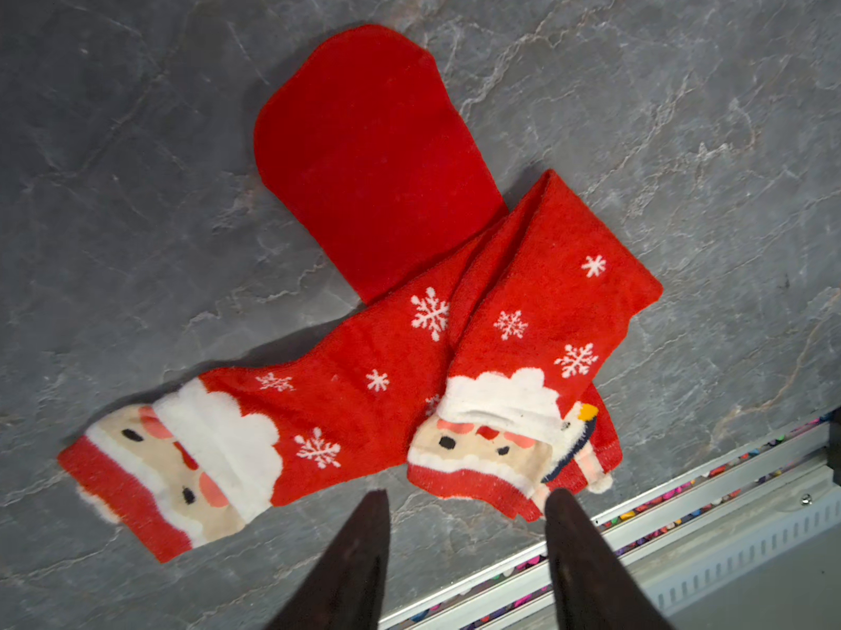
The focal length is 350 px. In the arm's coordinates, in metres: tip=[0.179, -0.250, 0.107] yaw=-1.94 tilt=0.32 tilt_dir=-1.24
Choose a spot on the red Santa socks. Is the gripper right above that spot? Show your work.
Red Santa socks: at (529, 327)
Spot straight below the gripper: (417, 371)
Gap right in the image ≈ 0.052 m
Gap up in the image ≈ 0.022 m
Image right, in the arm's axes = (cos(yaw), sin(yaw)) = (cos(-1.94), sin(-1.94)) = (-0.361, -0.933)
Image up, in the arm's axes = (-sin(yaw), cos(yaw)) = (0.933, -0.361)
Move = gap right × image right + gap up × image up = 0.052 × (-0.361, -0.933) + 0.022 × (0.933, -0.361) = (0.002, -0.056) m
Target = tip + move = (0.179, -0.250) + (0.002, -0.056) = (0.181, -0.306) m
Length of the move = √(0.002² + (-0.056)²) = 0.056 m
Lined up (within 0.02 m)? 0.056 ≥ 0.02, so no
